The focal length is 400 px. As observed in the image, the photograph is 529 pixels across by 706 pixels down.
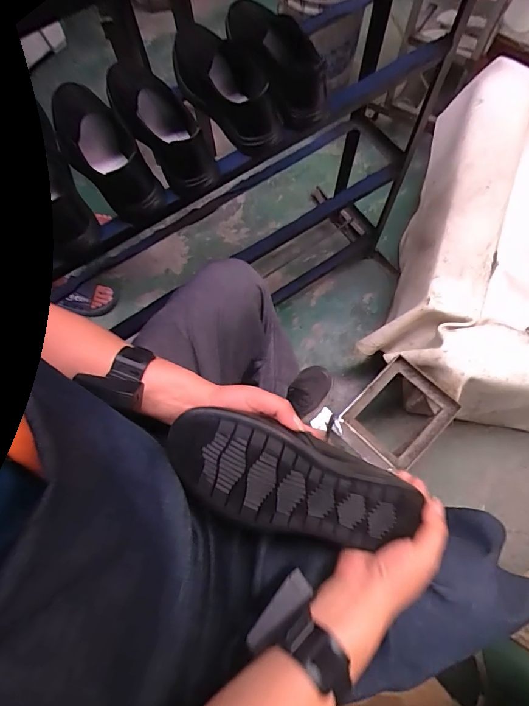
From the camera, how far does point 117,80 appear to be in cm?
65.0

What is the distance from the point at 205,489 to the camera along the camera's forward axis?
39.2 centimetres

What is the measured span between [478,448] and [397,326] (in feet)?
1.612

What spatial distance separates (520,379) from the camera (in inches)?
34.79

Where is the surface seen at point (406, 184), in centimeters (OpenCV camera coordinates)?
(47.7, -56.7, 135.6)

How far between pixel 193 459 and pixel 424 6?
161.8 cm

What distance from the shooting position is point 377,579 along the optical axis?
14.69 inches

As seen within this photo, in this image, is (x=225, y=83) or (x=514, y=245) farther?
(x=514, y=245)

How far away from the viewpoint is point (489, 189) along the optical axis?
1.028 m

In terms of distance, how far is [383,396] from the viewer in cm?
120.9

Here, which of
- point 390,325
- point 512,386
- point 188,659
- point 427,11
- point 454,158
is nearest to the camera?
point 188,659

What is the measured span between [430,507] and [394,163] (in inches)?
34.13

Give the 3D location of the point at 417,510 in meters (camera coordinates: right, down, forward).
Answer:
(0.154, 0.158, 0.407)

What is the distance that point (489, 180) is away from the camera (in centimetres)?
104.1

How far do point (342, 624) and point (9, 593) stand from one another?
0.944 feet

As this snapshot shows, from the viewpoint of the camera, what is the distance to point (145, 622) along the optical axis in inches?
10.59

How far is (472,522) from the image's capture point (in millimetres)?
513

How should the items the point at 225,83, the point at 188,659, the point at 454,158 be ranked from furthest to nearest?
1. the point at 454,158
2. the point at 225,83
3. the point at 188,659

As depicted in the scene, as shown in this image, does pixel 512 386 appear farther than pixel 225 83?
Yes

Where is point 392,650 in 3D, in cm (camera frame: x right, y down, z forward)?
(12.9, 30.0, 40.7)

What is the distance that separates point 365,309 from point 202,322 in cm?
91.2

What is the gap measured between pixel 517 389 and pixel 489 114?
0.736m

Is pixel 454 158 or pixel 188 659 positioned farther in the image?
pixel 454 158
